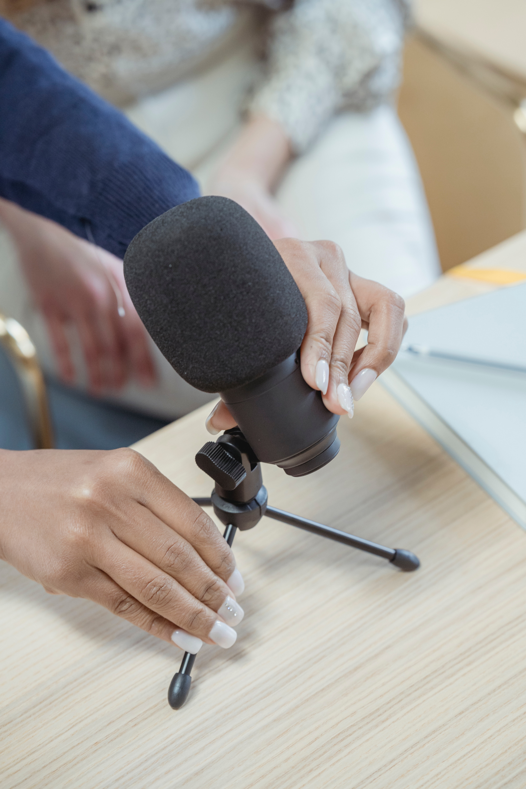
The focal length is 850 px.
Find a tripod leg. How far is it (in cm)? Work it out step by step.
Location: (188, 658)
Edge pixels: (173, 708), (229, 524)
Size in pixels = √((229 - 173)² + (708 - 524)²) = 192 px
Actual size ≈ 10.3 cm
Depth = focal length · actual size / size in pixels = 850 · 10.3 / 192 = 45.6 cm
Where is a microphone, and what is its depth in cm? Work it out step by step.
Location: (233, 326)
Edge pixels: (166, 213), (315, 468)
Size in pixels = √((315 - 166)² + (468 - 213)²) = 295 px
Actual size ≈ 13.8 cm
Depth = focal length · actual size / size in pixels = 850 · 13.8 / 295 = 39.8 cm
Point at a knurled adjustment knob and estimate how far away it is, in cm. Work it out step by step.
Location: (220, 465)
Edge pixels: (201, 447), (239, 483)
Size in pixels = √((239 - 201)² + (483 - 447)²) = 52 px
Actual size ≈ 2.7 cm
Depth = focal length · actual size / size in pixels = 850 · 2.7 / 52 = 44.1 cm
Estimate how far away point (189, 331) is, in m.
0.394
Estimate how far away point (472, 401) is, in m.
0.558
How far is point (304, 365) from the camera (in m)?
0.430
